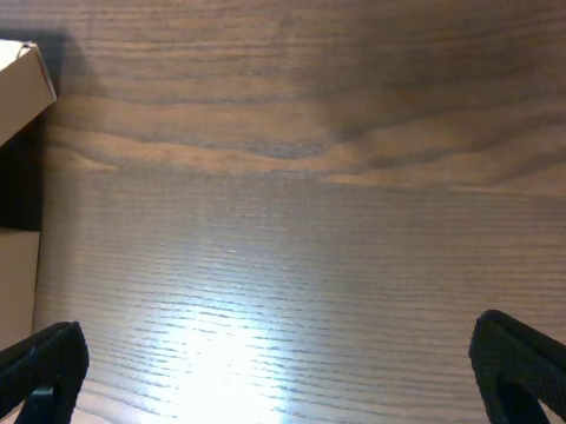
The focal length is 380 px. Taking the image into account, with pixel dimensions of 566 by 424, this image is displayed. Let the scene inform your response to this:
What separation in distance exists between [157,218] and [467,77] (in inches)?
8.31

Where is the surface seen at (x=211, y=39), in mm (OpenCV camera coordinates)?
(-47, -112, 246)

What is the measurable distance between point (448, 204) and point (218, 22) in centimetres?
18.3

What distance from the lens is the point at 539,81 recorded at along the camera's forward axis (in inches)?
8.56

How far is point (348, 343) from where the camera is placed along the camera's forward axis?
0.780 feet

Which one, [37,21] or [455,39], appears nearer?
[455,39]

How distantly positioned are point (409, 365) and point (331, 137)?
0.480 ft

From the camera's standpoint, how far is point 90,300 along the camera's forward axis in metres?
0.265

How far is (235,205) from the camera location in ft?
0.810

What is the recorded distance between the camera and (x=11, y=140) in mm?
272

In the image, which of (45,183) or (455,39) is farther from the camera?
(45,183)

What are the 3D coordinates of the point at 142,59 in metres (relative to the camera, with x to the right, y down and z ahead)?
(-0.095, -0.103, 0.254)

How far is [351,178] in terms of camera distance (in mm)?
235

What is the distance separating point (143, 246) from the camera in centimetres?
25.8

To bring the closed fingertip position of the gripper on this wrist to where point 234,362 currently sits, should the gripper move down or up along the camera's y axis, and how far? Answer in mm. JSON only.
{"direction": "down", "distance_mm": 64}

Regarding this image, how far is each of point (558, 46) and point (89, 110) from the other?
293 millimetres

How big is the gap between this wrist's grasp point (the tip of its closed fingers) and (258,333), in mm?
159

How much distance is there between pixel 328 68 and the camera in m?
0.235

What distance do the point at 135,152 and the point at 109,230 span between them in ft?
0.187

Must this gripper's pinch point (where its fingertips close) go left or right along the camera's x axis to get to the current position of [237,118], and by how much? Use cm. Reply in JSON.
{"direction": "left", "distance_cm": 2.6}

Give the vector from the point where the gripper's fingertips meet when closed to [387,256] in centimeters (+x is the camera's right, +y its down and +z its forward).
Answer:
(6.6, -0.8, 13.8)

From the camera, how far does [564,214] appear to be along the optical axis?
21.7cm

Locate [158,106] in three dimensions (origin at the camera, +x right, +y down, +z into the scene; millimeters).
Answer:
(-84, -71, 253)

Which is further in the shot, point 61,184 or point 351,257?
point 61,184
